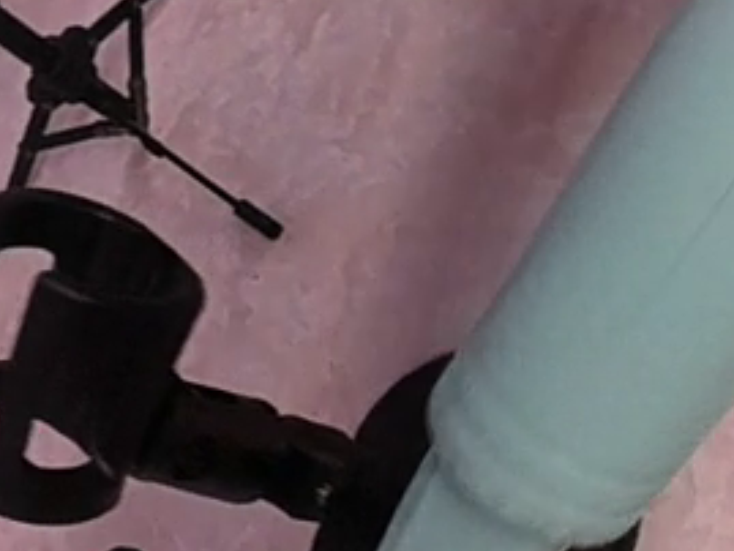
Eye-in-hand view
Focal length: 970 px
Question: In the actual world, the surface at (x=484, y=459) is how far from the surface at (x=440, y=257)?
Answer: About 277 millimetres apart.

Question: In the actual world, the surface at (x=672, y=451) is how far from the surface at (x=648, y=383)?
Answer: About 12 millimetres apart.

Question: In the actual world, the surface at (x=386, y=516) is how far from the surface at (x=503, y=492)?
Answer: About 102 millimetres apart.

Question: In this picture, how far from the camera is the surface at (x=448, y=36)?
Answer: Estimated at 413 millimetres.

Question: Depth estimate for the surface at (x=484, y=459), please.
Answer: 108 millimetres.

Question: Which is further off, the surface at (x=672, y=451) or the surface at (x=386, y=516)?
Answer: Farther: the surface at (x=386, y=516)

Question: Are the camera and the surface at (x=648, y=383) separated by more than 160 millimetres?
Answer: No

Question: depth check: the surface at (x=503, y=492) beyond the surface at (x=440, y=257)?
Answer: No

